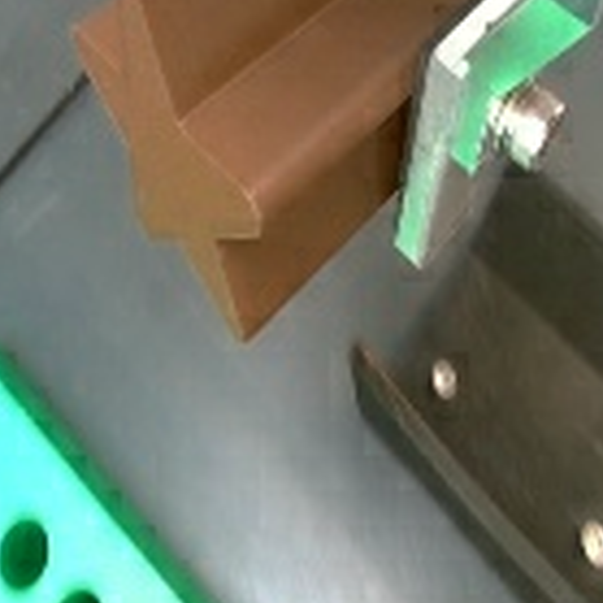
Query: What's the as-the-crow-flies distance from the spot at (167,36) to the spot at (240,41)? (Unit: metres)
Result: 0.014 m
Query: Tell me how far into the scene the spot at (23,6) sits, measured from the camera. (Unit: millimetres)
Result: 347 mm
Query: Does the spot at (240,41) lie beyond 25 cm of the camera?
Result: no
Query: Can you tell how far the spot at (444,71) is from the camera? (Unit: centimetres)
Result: 10.8 cm
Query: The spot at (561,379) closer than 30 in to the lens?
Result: yes
